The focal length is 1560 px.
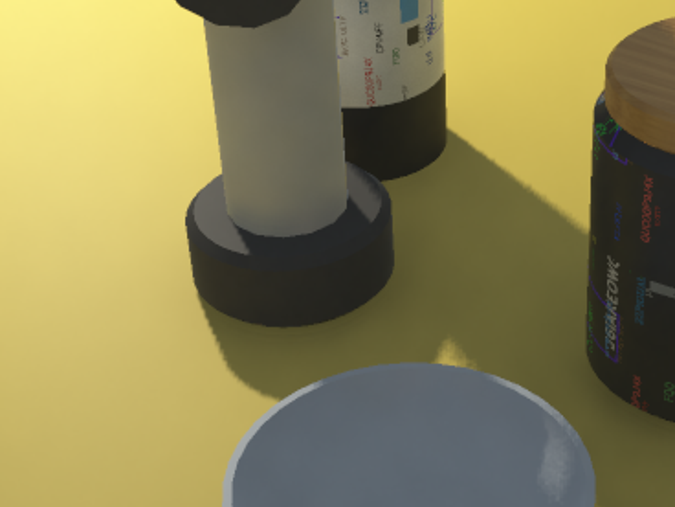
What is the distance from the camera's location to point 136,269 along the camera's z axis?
0.675 meters

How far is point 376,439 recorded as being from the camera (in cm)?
55.5

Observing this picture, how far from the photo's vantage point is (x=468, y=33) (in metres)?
0.836

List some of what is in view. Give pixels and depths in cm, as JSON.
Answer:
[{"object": "bowl", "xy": [409, 498], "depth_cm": 54.3}]

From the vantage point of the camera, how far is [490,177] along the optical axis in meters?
0.717

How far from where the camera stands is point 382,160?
2.343 ft

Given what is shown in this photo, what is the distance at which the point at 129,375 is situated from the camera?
615 millimetres

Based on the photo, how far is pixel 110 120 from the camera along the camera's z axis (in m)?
0.784
